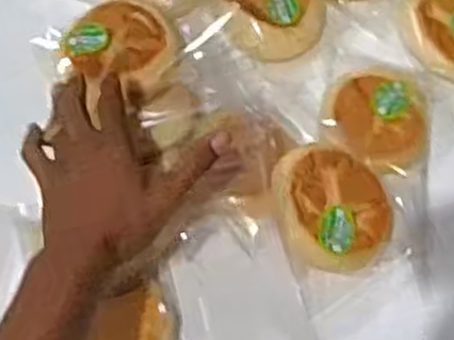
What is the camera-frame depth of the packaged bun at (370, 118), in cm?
73.4
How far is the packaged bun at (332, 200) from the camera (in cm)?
68.2
